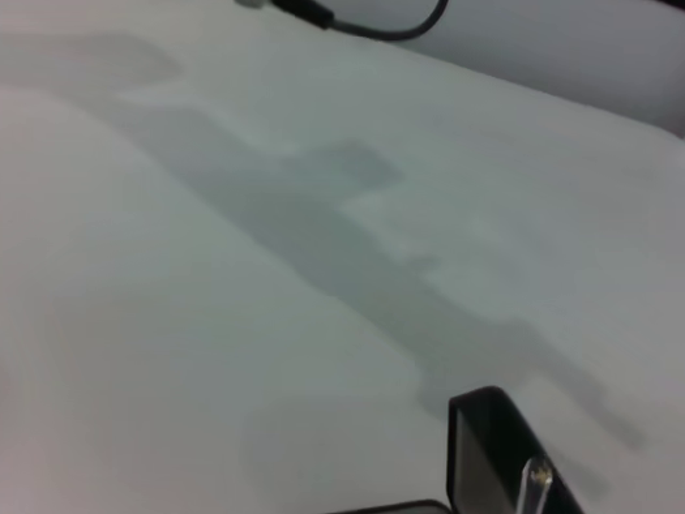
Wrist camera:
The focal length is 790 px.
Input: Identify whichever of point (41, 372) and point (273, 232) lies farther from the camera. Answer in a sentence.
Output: Point (273, 232) is farther.
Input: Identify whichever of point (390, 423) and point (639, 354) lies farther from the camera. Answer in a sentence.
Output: Point (639, 354) is farther.
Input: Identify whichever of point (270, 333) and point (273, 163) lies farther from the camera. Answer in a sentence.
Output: Point (273, 163) is farther.
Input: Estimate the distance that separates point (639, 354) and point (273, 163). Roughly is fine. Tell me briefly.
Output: About 22 cm, straight-line.
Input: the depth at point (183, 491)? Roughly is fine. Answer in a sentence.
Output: It's 26 cm away.
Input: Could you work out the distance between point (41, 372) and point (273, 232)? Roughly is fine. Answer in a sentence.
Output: It comes to 14 cm.
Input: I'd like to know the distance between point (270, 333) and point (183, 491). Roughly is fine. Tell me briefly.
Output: 9 cm
